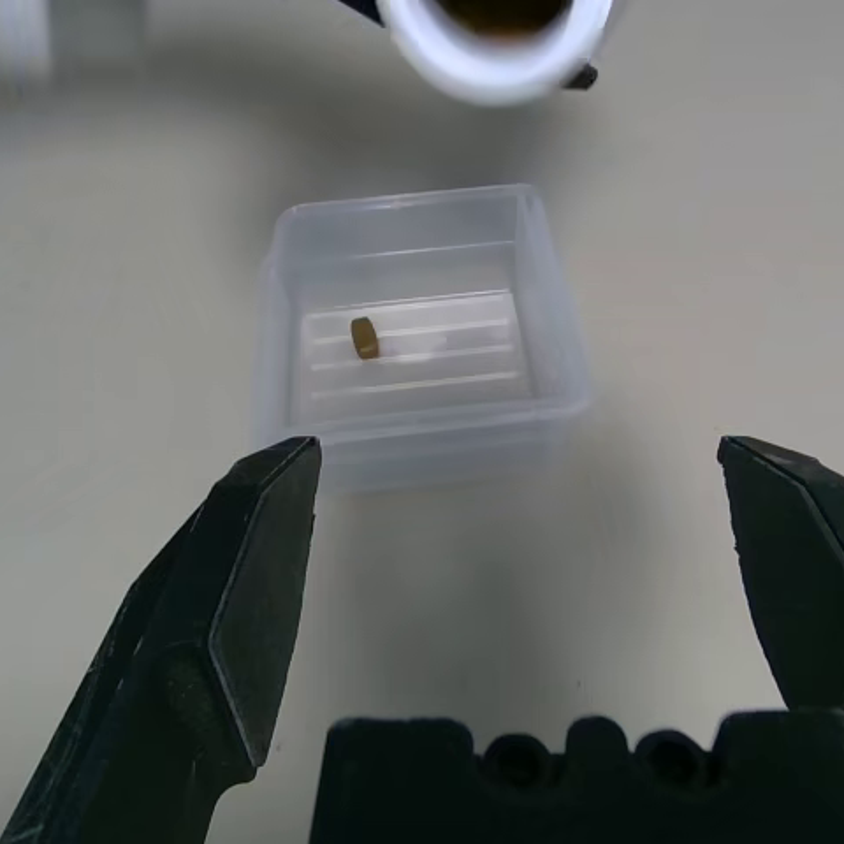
Estimate the camera's range to the box. In meters, please.
=> 0.254 meters
What width must the gripper clear to close on the box? In meters, please.
=> 0.120 meters
What is the depth value of the medicine at (363, 333)? In meters, please.
=> 0.260 meters
